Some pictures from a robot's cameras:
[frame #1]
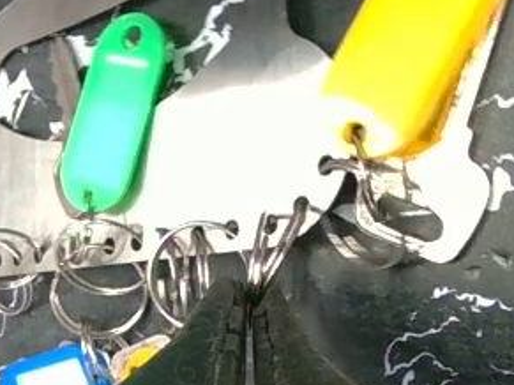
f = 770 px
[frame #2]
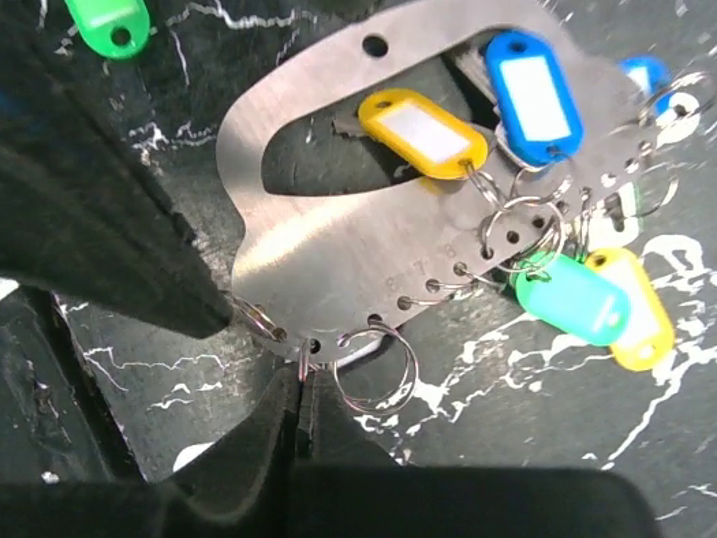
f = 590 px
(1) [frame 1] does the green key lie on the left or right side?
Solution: left
